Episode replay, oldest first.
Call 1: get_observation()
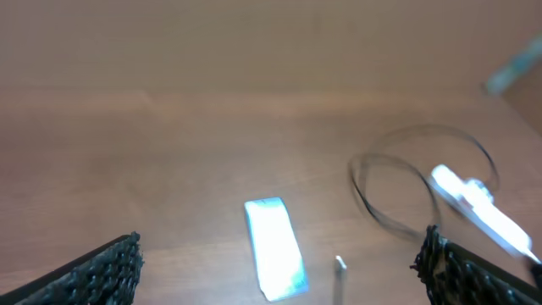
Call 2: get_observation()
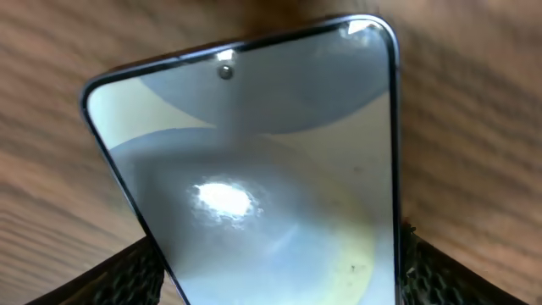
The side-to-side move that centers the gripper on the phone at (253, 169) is 0.004 meters left.
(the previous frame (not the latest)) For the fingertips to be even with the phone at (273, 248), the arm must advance 0.286 meters.
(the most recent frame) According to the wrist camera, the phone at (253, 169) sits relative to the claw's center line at 0.036 meters up.
